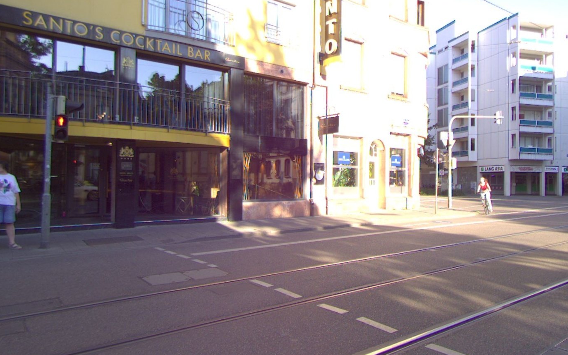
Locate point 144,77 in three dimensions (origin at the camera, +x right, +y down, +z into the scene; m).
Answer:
(-4.16, -2.88, 12.36)

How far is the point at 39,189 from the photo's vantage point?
8.91m

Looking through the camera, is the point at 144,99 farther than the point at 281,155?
No

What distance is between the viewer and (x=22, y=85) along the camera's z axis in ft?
34.8

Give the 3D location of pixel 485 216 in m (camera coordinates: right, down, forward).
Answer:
(7.86, 1.47, 15.59)

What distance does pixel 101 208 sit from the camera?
1343cm

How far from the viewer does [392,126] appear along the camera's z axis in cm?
1875

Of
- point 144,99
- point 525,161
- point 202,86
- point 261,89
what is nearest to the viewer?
point 144,99

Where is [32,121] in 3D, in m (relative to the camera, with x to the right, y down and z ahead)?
(-6.07, -1.30, 10.07)

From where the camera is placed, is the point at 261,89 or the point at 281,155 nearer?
the point at 261,89

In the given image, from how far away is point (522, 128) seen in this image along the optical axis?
139 ft

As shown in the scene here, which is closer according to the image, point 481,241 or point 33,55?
point 481,241

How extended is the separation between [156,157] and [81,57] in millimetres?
8501

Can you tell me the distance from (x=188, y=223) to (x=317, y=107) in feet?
22.4

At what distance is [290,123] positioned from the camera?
1552 centimetres

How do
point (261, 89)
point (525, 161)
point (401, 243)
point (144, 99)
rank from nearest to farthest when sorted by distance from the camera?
point (401, 243) → point (144, 99) → point (261, 89) → point (525, 161)

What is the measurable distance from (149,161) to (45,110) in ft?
40.7

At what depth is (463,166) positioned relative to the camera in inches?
1932

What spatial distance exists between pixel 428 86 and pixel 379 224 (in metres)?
47.0

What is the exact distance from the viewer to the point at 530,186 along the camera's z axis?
48.7 m

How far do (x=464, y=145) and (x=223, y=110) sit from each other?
44.0 m

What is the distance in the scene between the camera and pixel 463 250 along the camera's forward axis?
27.8ft

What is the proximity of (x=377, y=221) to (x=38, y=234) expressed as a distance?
32.0ft
